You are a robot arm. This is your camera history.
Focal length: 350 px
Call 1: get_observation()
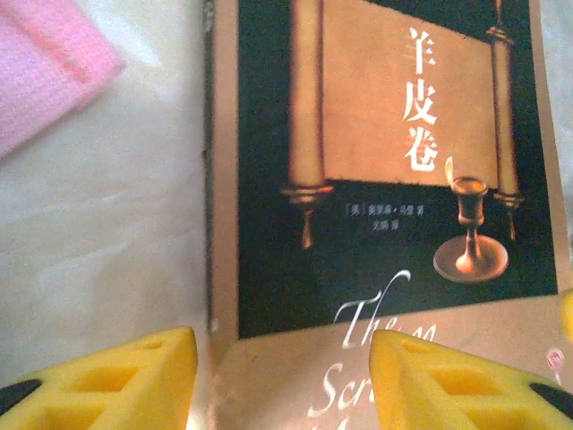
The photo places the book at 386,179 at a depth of 4 in.
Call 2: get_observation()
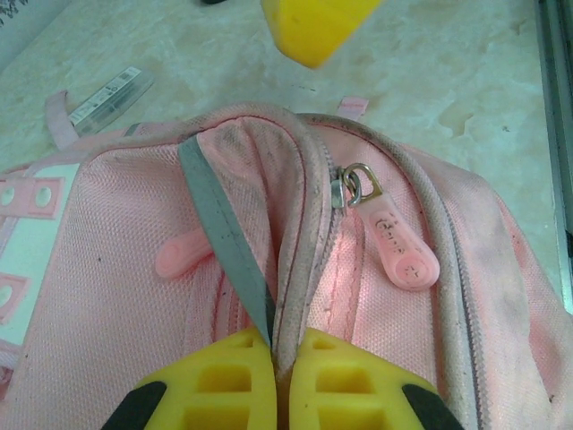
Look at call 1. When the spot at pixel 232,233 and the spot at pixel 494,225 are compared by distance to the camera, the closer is the spot at pixel 232,233.
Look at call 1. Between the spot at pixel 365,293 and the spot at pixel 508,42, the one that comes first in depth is the spot at pixel 365,293.
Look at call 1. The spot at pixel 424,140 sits 5 in from the camera.
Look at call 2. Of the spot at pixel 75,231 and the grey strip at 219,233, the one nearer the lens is the grey strip at 219,233.
